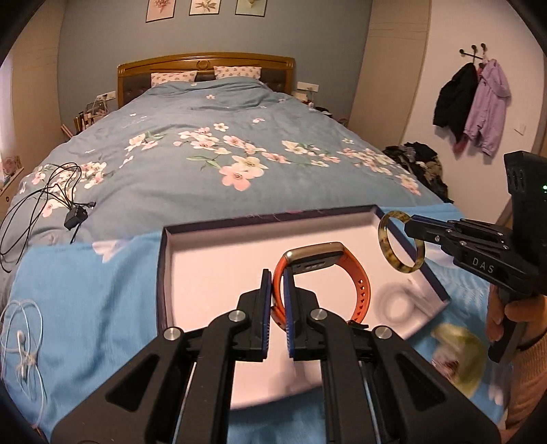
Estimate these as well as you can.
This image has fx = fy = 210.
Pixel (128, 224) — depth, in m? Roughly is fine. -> 0.33
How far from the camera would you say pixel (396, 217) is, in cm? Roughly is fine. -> 19
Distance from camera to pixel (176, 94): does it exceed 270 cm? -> No
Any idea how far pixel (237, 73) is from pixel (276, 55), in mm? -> 534
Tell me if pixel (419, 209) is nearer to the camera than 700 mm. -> Yes
